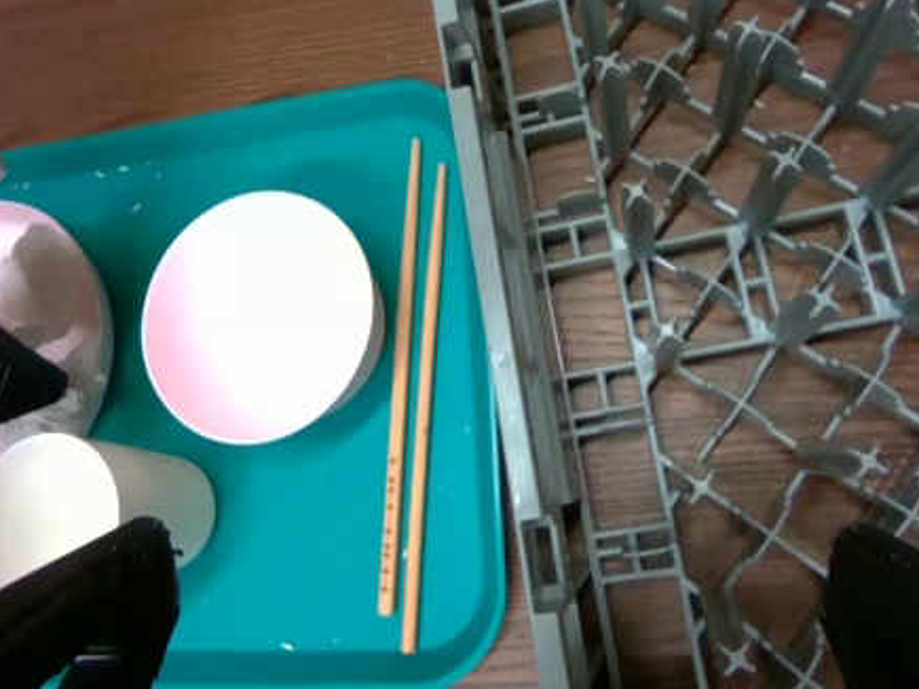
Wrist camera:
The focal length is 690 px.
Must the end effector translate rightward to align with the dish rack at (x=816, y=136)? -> yep
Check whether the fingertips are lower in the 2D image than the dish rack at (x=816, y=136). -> Yep.
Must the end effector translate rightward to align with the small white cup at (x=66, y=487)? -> nope
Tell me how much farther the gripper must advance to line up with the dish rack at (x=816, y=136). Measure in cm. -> Still 25.0 cm.
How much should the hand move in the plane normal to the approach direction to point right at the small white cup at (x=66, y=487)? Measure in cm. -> It's 18.3 cm left and 11.7 cm down in the gripper's frame.
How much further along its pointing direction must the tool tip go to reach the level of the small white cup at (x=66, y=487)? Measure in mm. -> 156 mm along the approach axis.
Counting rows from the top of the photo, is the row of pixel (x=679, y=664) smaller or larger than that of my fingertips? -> The row number is larger for pixel (x=679, y=664).
